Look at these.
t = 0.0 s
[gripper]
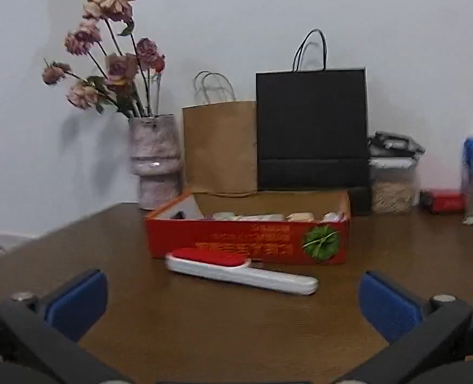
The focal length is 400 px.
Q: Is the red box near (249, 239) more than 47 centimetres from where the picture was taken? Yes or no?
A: Yes.
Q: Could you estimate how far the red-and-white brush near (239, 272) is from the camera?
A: I'd estimate 54.7 centimetres.
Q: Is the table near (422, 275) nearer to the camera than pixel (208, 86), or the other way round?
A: It looks like the table near (422, 275) is nearer.
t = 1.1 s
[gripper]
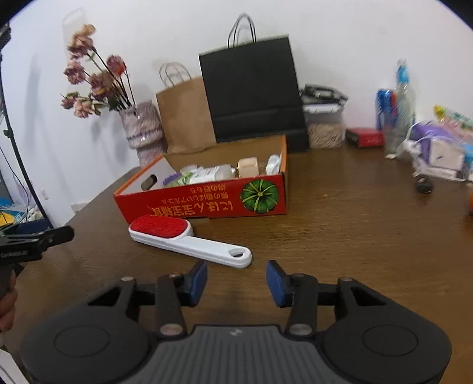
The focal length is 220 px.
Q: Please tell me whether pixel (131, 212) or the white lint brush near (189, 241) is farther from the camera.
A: The more distant is pixel (131, 212).
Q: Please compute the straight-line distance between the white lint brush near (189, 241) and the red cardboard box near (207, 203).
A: It's about 7.9 centimetres.
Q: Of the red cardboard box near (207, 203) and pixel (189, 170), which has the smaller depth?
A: The red cardboard box near (207, 203) is closest.
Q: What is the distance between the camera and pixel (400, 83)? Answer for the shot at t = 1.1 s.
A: It's roughly 43.3 centimetres from the lens.
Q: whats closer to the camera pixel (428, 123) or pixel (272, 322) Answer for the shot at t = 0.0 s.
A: Going with pixel (272, 322).
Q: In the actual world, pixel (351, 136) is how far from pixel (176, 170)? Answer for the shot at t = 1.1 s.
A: About 51.1 centimetres.
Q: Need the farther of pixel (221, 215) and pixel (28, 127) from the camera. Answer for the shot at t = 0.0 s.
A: It would be pixel (28, 127).
